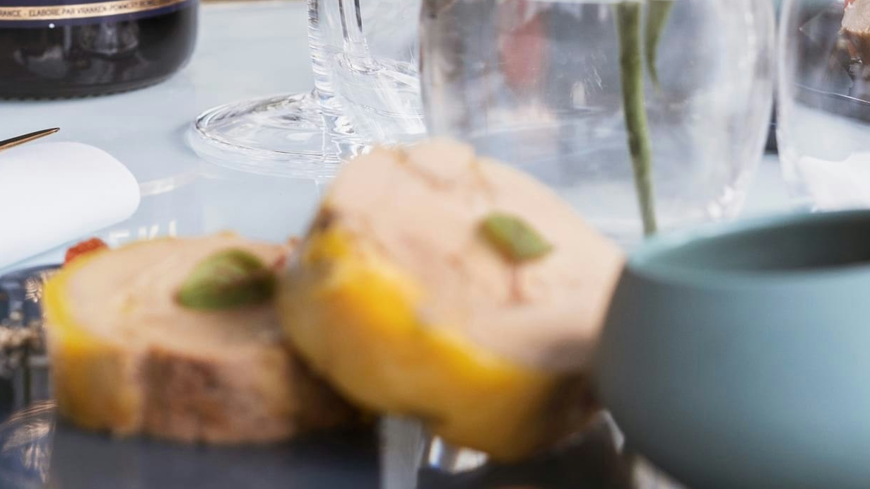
What would you say the width of the foie gras slice located at <452, 296> is (cm)? Leave out the unit. -> 6.1
How far does the camera sit from the foie gras slice located at <452, 296> (cm)? Leave out the unit. -> 66.7
